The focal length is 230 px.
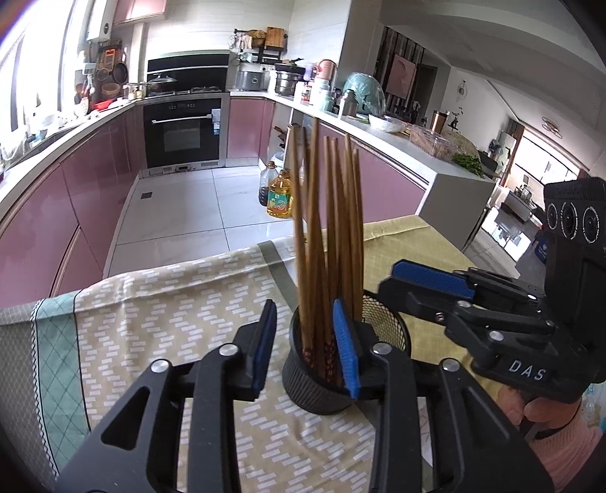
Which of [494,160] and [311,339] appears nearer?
[311,339]

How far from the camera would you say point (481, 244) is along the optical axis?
9.174 feet

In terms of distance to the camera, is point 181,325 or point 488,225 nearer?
point 181,325

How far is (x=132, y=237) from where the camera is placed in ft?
4.152

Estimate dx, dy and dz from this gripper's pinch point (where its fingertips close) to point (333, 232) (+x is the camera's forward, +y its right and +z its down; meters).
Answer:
(0.031, 0.020, -0.044)

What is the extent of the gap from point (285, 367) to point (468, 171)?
1040 millimetres

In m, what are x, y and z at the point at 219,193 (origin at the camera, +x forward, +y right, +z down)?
(1.825, -0.714, -0.439)

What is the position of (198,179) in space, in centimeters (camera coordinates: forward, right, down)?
(195.7, -98.8, -62.1)

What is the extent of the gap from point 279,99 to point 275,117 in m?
0.250

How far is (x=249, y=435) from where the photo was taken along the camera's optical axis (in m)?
0.152

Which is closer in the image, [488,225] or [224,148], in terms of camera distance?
[224,148]

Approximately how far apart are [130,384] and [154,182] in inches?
86.63

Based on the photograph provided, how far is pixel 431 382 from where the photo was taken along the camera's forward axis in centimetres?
6.1

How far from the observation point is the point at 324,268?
0.160m

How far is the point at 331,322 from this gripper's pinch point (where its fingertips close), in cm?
4.8

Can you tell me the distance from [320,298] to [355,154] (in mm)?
109

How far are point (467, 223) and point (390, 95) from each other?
9.845ft

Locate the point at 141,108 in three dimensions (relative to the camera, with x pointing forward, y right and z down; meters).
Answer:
(1.403, -1.434, -1.204)

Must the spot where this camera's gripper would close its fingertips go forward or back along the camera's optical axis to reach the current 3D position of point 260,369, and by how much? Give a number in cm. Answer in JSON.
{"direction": "back", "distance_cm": 5.6}

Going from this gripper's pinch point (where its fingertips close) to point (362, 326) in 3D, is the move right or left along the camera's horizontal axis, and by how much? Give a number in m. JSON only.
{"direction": "right", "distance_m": 0.026}

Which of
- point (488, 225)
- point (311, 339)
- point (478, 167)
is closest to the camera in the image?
point (311, 339)

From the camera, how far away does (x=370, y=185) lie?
889mm

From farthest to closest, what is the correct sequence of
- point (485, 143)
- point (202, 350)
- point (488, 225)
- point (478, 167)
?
point (485, 143)
point (488, 225)
point (478, 167)
point (202, 350)

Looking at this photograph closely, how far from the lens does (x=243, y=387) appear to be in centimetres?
6.5

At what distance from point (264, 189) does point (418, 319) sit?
5.203 ft

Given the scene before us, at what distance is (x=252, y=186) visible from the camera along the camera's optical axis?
1.997 meters

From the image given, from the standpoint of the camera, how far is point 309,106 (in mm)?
1211
